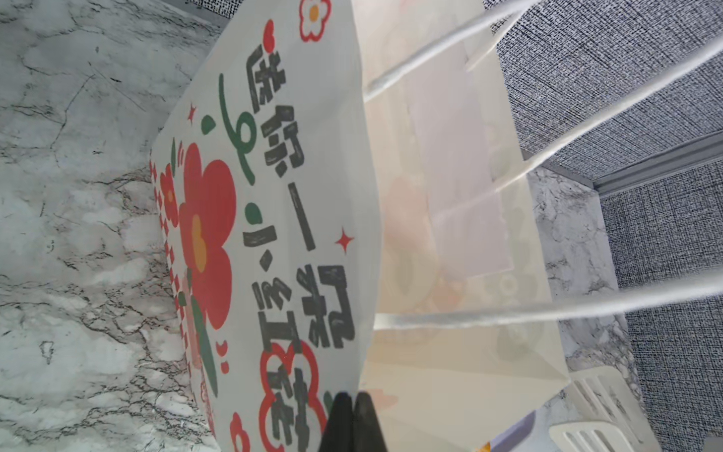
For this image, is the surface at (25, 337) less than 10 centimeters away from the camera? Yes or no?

No.

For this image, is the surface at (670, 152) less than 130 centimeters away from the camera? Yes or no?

Yes.

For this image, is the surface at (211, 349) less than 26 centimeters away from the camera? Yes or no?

Yes.

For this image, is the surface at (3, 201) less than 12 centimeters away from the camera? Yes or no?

No.

